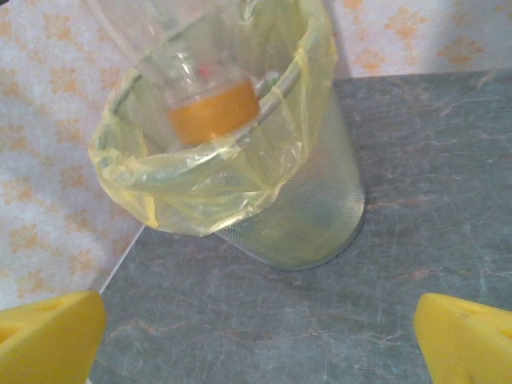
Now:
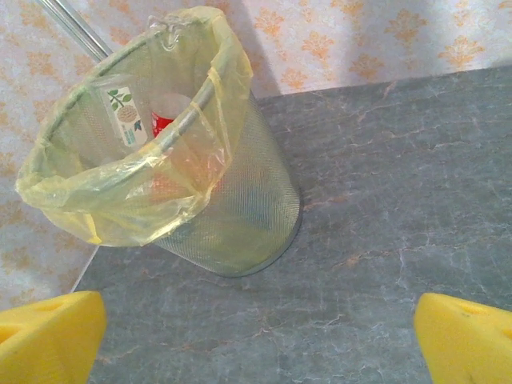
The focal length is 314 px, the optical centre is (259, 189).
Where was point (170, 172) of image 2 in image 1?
[242, 165]
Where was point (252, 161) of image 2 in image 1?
[325, 155]
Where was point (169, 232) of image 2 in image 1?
[230, 225]
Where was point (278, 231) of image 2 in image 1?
[339, 231]
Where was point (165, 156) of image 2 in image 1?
[240, 148]
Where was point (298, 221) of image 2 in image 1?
[361, 221]
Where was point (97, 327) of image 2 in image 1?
on the gripper
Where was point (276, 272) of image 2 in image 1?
[331, 272]
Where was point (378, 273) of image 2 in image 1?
[450, 293]
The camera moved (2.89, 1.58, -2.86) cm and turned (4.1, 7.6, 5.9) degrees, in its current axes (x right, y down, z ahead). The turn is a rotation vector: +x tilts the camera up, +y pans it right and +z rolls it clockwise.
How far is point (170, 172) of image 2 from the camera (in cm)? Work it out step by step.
In image 1: (242, 165)
Lens distortion: small
Corrected for the turn = (242, 165) rotated by (-4.1, -7.6, -5.9) degrees = (199, 191)
Shift in x = 199 - 170 = 29 px
Pixels from centre = 199 - 259 = -60 px
Depth = (focal length * move right - pixels from centre * move ahead) / shift = (314 * 2.89 - (-60) * (-2.86)) / 29 = (907.46 - 171.6) / 29 = 735.86 / 29 = 25.4 cm
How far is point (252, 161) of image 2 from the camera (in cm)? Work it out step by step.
In image 1: (325, 155)
Lens distortion: small
Corrected for the turn = (325, 155) rotated by (-4.1, -7.6, -5.9) degrees = (280, 174)
Shift in x = 280 - 252 = 28 px
Pixels from centre = 280 - 259 = 21 px
Depth = (focal length * move right - pixels from centre * move ahead) / shift = (314 * 2.89 - 21 * (-2.86)) / 28 = (907.46 - (-60.06)) / 28 = 967.52 / 28 = 34.6 cm
